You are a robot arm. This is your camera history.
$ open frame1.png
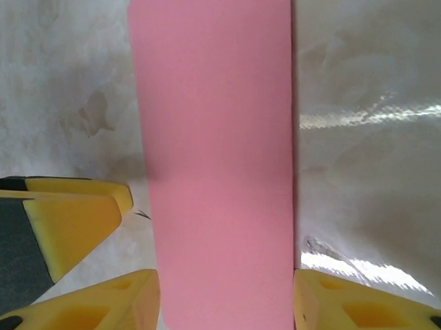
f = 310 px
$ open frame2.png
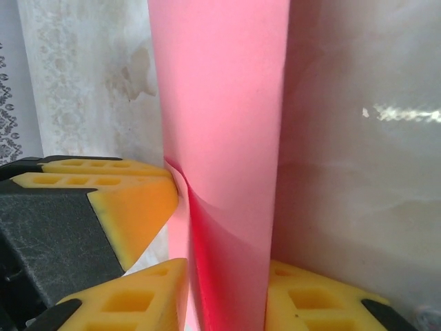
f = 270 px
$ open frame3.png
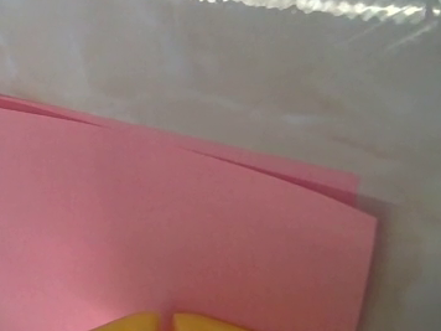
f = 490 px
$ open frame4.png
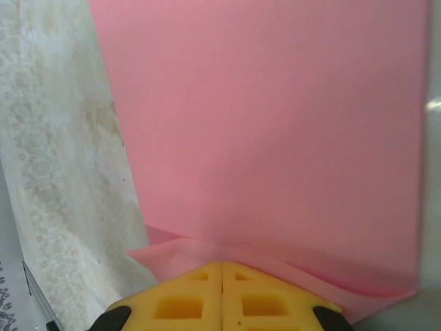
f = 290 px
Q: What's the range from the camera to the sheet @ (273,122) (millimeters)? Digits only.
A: 71
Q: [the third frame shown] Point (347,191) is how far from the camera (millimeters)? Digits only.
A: 69
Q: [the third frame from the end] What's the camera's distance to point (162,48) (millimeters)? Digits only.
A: 116
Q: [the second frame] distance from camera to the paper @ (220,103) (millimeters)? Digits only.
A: 85
